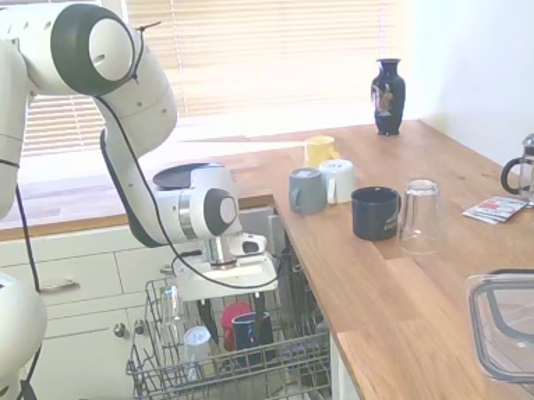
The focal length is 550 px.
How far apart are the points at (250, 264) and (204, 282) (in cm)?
9.8
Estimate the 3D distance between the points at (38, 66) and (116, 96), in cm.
13.4
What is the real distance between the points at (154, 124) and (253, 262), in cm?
37.8
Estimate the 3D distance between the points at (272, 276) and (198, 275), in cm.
14.6
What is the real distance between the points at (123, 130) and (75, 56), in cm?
20.5
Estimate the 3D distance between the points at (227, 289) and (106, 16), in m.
0.60
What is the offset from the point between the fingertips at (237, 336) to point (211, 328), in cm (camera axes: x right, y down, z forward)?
-5.1, -2.0, -1.3
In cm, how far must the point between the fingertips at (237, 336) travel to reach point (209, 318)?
6.9
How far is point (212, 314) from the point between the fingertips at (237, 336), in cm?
6.9
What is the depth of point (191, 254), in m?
1.08
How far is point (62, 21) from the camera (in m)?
0.60
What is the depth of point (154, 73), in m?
0.76
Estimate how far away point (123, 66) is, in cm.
63.3
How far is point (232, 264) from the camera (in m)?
1.06
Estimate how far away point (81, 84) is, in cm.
61.8
